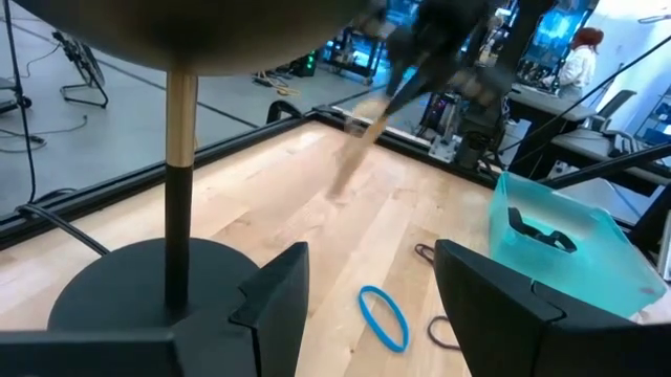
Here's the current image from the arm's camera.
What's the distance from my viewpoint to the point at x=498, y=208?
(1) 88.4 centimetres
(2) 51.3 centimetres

(2)

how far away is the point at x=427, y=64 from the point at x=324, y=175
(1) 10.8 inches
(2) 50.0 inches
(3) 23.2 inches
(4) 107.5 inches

(1)

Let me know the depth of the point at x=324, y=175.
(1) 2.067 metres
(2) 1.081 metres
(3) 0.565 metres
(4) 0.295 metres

(3)

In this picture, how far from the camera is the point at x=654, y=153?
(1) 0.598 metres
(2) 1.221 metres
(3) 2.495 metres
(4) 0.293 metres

(1)

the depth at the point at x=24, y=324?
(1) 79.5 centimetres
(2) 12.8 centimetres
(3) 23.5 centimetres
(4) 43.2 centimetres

(3)

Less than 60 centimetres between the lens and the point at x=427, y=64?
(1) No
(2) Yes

(2)

